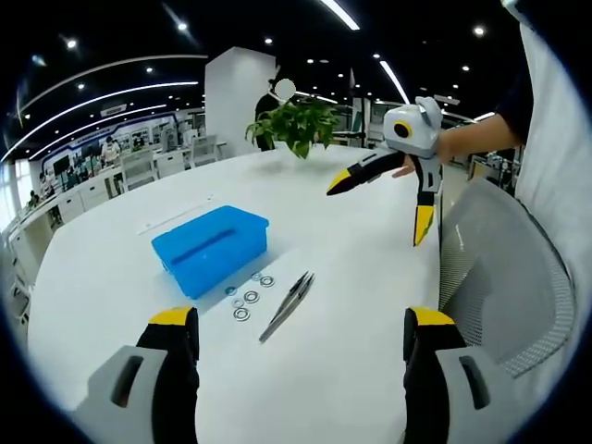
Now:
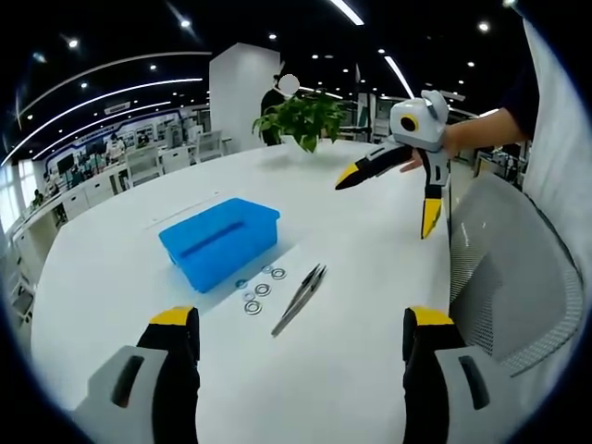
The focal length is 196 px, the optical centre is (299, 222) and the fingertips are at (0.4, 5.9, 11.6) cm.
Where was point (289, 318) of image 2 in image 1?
[276, 325]
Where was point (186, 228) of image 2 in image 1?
[178, 234]
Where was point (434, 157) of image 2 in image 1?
[427, 164]
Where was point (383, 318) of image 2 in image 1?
[371, 325]
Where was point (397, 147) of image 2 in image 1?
[389, 153]
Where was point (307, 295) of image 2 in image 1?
[295, 303]
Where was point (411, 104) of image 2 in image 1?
[404, 111]
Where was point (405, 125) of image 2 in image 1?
[398, 131]
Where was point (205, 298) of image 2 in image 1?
[196, 304]
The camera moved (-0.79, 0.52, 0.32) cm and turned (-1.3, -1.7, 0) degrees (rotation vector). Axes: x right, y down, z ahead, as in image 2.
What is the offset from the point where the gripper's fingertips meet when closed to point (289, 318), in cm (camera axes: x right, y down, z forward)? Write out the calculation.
In image 1: (276, 325)
Lens distortion: small
Without the rotation = (276, 325) rotated by (1.3, 1.7, 0) degrees = (282, 319)
Disparity in x = 282 - 289 = -7 px, too small to triangulate
Estimated depth: about 19.5 cm
Right of the camera: about -1.2 cm
Down from the camera: about 10.5 cm
Offset = (right, down, depth) - fingertips = (-1.2, 10.5, 19.5) - (0.4, 5.9, 11.6) = (-1.6, 4.6, 7.9) cm
Between the fingers? no
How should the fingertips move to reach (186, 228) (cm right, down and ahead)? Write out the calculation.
In image 1: (178, 234)
Lens distortion: too large to triangulate
Estimated depth: about 28.7 cm
Right of the camera: about -18.9 cm
Down from the camera: about 0.9 cm
Offset = (right, down, depth) - fingertips = (-18.9, 0.9, 28.7) - (0.4, 5.9, 11.6) = (-19.3, -5.0, 17.1) cm
Between the fingers? no
